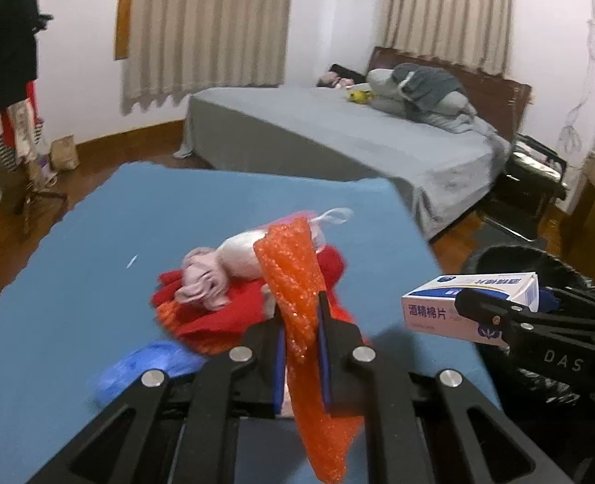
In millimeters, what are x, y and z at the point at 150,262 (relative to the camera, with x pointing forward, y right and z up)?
(312, -178, -26)

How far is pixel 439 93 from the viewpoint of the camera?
1.44 m

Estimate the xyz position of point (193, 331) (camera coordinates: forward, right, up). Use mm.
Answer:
(200, -80, -68)

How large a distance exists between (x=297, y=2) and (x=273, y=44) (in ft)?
2.02

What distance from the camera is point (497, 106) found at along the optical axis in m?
1.84

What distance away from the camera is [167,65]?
181.0cm

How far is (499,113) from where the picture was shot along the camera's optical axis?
6.071 feet

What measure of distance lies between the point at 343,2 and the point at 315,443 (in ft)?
12.60

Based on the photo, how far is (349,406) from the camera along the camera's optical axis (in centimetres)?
6.6

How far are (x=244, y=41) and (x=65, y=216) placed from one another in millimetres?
2502

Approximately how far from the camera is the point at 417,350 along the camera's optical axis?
0.819ft

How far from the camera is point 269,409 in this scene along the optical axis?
66 millimetres

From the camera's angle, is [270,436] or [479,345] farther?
[479,345]

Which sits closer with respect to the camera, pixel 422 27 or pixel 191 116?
pixel 191 116

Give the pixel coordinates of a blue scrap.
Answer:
[138, 368]

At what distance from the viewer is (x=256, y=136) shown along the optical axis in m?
1.28

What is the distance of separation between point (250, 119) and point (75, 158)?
1.56 metres

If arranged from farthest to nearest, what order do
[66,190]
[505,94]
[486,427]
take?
[505,94] > [66,190] > [486,427]
